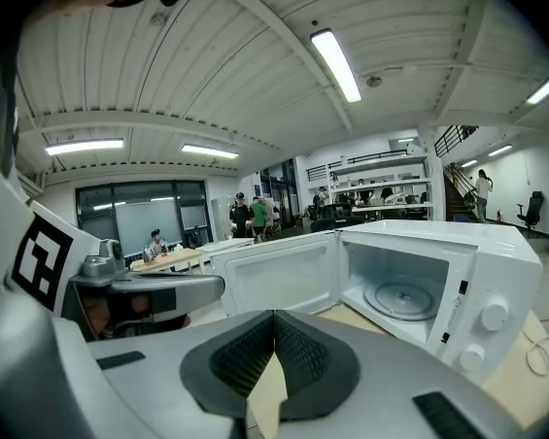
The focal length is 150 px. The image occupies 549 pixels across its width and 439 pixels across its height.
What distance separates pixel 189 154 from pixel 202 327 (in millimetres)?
4009

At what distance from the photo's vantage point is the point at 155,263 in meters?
1.457

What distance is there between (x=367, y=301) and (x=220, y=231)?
4.000 meters

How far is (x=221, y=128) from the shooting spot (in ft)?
8.290

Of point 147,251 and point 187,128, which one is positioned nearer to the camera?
point 147,251

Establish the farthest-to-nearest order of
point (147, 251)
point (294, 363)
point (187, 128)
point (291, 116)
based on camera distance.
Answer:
point (291, 116) > point (187, 128) > point (147, 251) > point (294, 363)

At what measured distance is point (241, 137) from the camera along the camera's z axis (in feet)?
9.625

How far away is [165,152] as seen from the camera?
2738 millimetres

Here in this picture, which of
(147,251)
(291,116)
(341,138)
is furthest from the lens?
(341,138)

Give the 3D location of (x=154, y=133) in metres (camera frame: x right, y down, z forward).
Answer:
(-2.095, -1.566, 2.011)

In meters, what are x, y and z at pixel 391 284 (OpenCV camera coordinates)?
(0.398, 0.210, 0.391)

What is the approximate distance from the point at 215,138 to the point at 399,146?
469.2cm

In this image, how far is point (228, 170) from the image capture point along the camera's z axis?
451.2 centimetres

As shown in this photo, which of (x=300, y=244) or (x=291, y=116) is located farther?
(x=291, y=116)

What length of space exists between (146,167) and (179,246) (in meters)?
2.354

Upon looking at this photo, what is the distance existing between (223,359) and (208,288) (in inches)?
3.20

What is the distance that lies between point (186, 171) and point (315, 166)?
13.528 ft

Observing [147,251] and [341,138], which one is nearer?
[147,251]

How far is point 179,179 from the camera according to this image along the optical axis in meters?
3.652

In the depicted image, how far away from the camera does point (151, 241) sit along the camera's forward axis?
3067 millimetres

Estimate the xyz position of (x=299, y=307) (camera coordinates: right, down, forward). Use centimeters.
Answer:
(7.4, 25.5, 38.1)

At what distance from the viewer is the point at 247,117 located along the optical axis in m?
2.353

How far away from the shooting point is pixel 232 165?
4383mm
